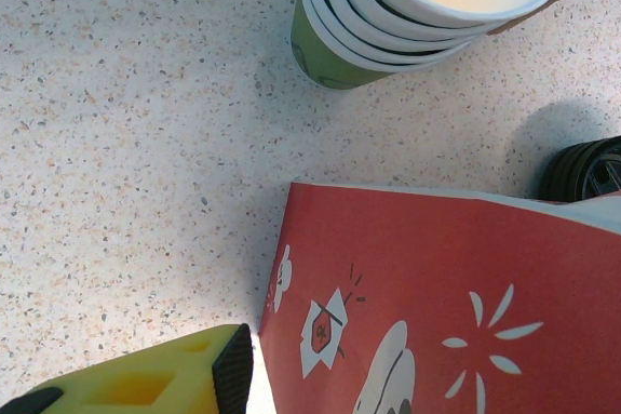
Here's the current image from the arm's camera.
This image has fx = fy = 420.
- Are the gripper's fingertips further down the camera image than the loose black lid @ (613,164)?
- yes
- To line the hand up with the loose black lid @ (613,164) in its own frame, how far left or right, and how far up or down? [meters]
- right 0.202 m and down 0.049 m
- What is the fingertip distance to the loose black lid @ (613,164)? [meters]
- 0.302 m
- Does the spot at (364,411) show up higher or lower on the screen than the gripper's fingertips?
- lower
